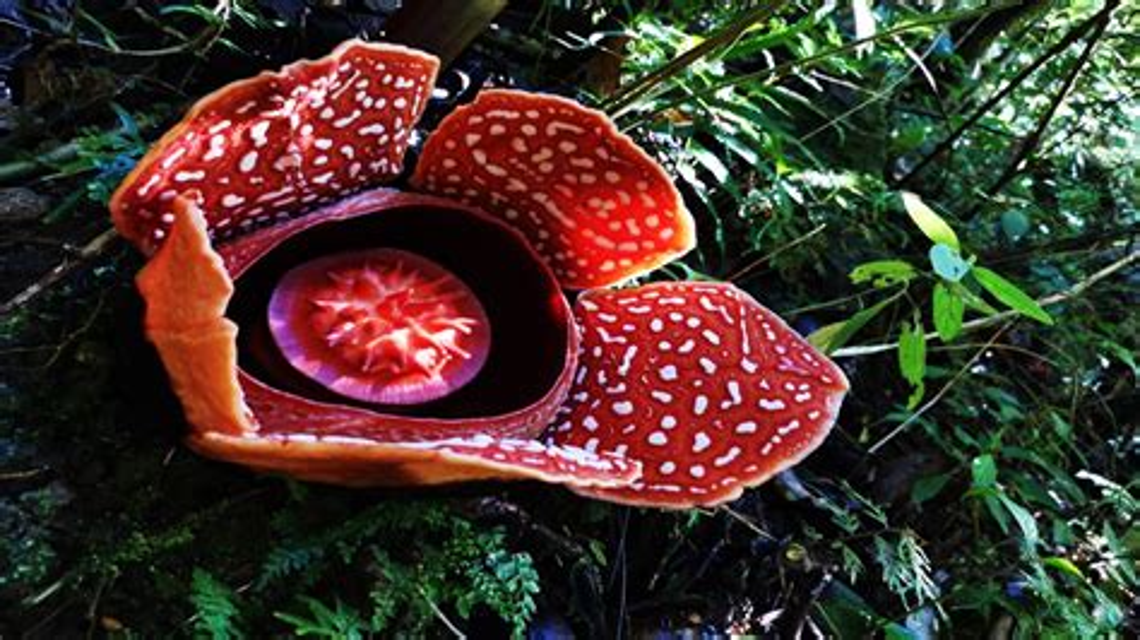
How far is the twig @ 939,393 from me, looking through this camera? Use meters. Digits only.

1.317

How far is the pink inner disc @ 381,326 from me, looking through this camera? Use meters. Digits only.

1.091

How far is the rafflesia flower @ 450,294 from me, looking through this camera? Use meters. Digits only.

1.145

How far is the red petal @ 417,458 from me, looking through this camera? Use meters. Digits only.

0.889

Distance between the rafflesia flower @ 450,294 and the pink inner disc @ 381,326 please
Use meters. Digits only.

0.070

